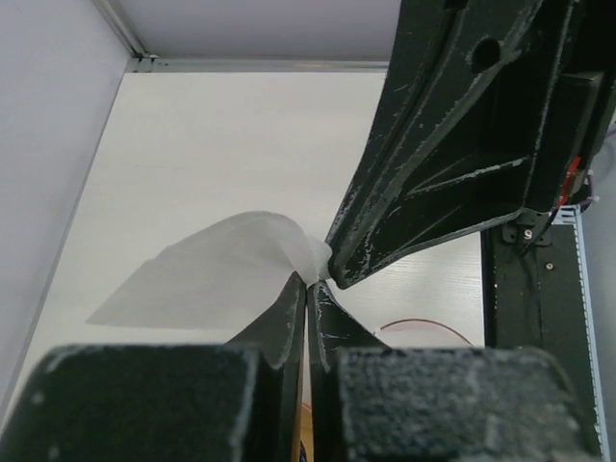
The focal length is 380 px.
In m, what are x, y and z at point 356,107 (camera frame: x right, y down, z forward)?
(0.083, -0.232, 0.687)

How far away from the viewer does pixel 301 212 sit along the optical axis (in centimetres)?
62.6

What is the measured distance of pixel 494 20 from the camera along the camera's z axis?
103 millimetres

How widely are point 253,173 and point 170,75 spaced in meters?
0.31

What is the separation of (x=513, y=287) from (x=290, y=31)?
0.62 meters

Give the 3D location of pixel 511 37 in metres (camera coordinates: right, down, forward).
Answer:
(0.054, -0.054, 0.101)

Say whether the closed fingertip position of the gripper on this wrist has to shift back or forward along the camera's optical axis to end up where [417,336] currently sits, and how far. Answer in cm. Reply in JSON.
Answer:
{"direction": "forward", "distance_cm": 15.6}

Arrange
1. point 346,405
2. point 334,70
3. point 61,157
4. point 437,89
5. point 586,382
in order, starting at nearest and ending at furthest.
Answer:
point 346,405
point 437,89
point 586,382
point 61,157
point 334,70

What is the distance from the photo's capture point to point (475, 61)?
0.355ft

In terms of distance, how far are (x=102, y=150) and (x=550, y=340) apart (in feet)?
2.69

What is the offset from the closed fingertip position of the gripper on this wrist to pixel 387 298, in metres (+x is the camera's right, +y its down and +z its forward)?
(0.116, 0.080, 0.413)

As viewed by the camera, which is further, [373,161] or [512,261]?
[512,261]

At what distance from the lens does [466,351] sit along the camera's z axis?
0.112 feet

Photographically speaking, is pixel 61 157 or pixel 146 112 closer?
pixel 61 157

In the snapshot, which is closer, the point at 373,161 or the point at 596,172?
the point at 373,161

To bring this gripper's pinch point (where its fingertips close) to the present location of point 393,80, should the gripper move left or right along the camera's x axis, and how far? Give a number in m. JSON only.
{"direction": "right", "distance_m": 0.030}

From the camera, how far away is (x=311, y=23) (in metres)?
0.72

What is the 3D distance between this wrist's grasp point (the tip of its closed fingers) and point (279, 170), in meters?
0.53

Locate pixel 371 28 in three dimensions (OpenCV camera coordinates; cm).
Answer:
(11.4, -39.2, 71.3)

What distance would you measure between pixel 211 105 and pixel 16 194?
1.171 ft

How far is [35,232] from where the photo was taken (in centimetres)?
61.8

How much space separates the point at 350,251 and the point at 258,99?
66.2 cm

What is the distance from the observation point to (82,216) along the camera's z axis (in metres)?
0.67

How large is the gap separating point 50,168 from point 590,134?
749mm

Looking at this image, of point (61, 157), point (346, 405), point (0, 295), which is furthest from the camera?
point (61, 157)

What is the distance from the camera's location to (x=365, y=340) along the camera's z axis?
82 mm

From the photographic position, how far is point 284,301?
11.0 cm
